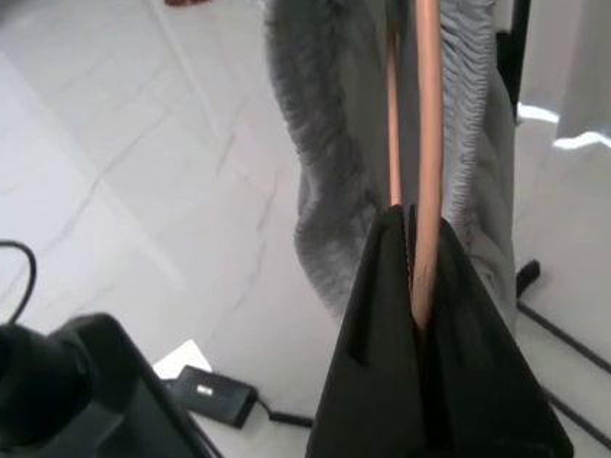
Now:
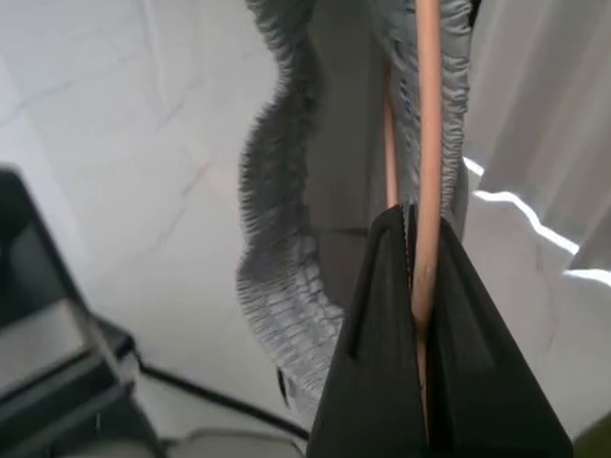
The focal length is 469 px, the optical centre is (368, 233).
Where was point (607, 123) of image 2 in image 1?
out of view
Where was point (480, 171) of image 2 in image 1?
[554, 118]
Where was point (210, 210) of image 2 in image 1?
[289, 237]
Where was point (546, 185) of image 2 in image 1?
out of view
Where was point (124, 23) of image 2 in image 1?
[160, 69]
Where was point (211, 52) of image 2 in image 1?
[246, 72]
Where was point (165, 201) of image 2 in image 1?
[246, 239]
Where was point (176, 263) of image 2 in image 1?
[273, 300]
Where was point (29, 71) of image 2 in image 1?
[92, 145]
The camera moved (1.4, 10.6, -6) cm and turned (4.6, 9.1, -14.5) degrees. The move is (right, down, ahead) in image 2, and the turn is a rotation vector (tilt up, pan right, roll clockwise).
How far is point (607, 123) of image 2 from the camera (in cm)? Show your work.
Match in image 1: out of view, so can't triangulate
Depth ~ 128.4 cm
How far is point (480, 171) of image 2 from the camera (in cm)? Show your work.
Match in image 1: (554, 118)
Lens distortion: small
With the camera's turn undone = (554, 118) rotated by (-4.6, -9.1, 14.5) degrees = (488, 199)
Disparity in y = 199 - 171 = 28 px
Pixels from centre = 199 - 233 = -34 px
Depth = (focal length * move down - pixels from centre * move ahead) / disparity = (469 * 10.6 - (-34) * (-6)) / 28 = (4971.4 - 204) / 28 = 4767.4 / 28 = 170.3 cm
